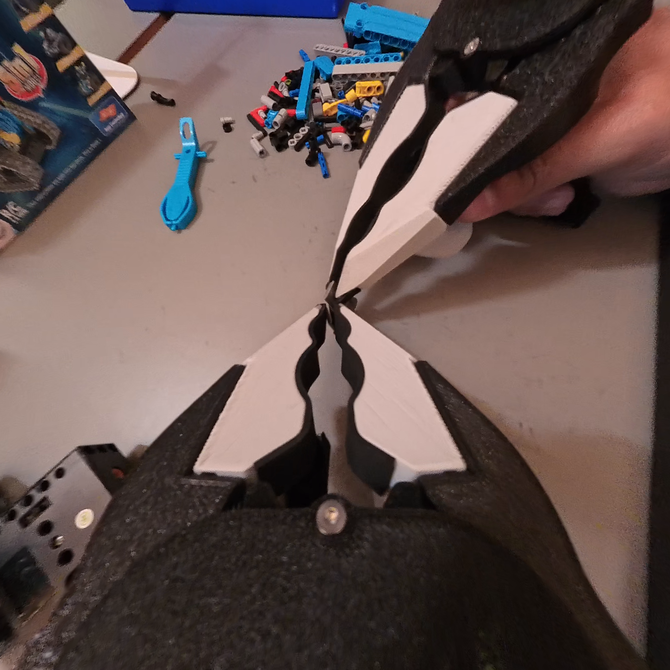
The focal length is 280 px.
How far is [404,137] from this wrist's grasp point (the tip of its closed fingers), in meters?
0.085

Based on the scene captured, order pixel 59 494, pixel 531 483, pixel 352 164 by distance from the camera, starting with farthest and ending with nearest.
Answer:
1. pixel 352 164
2. pixel 59 494
3. pixel 531 483

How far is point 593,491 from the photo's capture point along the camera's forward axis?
0.454 feet

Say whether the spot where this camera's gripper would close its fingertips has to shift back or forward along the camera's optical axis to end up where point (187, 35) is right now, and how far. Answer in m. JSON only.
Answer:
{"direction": "forward", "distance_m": 0.163}

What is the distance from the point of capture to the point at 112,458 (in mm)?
147

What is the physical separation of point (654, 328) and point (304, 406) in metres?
0.211

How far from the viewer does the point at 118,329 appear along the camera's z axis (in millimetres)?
196

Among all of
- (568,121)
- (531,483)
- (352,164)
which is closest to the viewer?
(531,483)

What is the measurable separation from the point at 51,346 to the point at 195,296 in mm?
105

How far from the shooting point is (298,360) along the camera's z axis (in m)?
0.096

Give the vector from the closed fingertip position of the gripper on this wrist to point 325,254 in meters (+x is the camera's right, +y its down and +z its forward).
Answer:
(-0.007, -0.043, 0.048)

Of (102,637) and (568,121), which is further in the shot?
(568,121)

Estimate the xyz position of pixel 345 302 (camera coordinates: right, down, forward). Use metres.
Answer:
(0.006, -0.018, 0.154)

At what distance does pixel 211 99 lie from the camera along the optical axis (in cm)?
27.3

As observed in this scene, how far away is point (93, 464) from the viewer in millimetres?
134

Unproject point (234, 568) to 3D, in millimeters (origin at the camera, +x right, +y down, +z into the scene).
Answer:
(-16, 38, 45)

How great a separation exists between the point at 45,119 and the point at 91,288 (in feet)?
0.480

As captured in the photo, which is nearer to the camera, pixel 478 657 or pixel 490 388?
pixel 478 657

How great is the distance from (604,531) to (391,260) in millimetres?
162

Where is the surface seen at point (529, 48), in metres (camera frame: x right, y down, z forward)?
(0.064, -0.094, 0.092)

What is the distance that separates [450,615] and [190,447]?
0.060 m

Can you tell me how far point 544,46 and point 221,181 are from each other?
8.66 inches

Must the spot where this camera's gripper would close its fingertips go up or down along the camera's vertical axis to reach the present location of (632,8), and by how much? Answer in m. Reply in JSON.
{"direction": "up", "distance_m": 0.074}

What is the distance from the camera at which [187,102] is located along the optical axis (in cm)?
27.4

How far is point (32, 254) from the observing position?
226 millimetres

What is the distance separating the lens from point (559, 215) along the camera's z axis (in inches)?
7.24

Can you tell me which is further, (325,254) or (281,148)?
(281,148)
